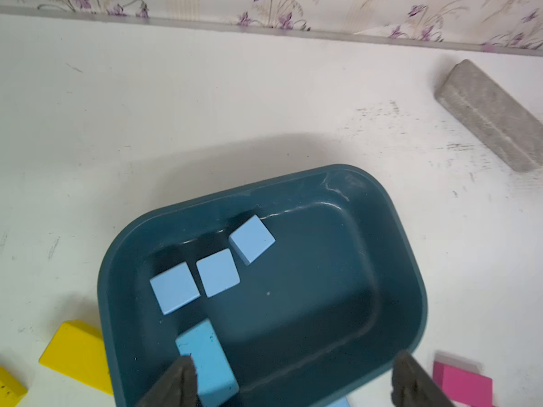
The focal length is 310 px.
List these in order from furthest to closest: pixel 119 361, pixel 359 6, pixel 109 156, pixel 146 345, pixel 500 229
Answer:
pixel 359 6 → pixel 500 229 → pixel 109 156 → pixel 146 345 → pixel 119 361

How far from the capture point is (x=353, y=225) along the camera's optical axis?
0.33 m

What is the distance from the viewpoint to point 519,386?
32.1 centimetres

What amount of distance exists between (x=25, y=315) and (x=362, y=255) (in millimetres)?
300

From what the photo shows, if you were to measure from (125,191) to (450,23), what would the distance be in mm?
504

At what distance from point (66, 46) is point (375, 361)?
40.9 cm

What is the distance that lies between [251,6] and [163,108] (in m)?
0.17

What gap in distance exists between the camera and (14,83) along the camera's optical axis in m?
0.31

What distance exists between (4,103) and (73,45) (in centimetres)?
8.3

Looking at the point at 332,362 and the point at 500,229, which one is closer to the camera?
the point at 332,362

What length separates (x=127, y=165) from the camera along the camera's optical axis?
1.012 feet

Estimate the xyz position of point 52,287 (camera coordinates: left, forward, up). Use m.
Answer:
(0.179, 0.272, -0.064)

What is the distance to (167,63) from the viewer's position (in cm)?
34.5

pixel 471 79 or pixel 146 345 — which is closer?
pixel 146 345

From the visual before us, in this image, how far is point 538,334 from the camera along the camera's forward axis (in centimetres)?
34.2

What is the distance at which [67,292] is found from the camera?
27.3cm

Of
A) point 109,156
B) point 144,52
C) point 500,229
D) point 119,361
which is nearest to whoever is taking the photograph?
point 119,361

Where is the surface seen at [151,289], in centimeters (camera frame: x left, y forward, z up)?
(10.2, 27.9, -6.9)

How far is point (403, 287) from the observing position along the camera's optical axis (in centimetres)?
28.0

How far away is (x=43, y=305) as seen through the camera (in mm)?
267

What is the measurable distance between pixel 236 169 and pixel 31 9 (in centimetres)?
27.4

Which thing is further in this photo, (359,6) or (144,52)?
(359,6)

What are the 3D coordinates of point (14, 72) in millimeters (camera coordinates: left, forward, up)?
(245, 313, 119)
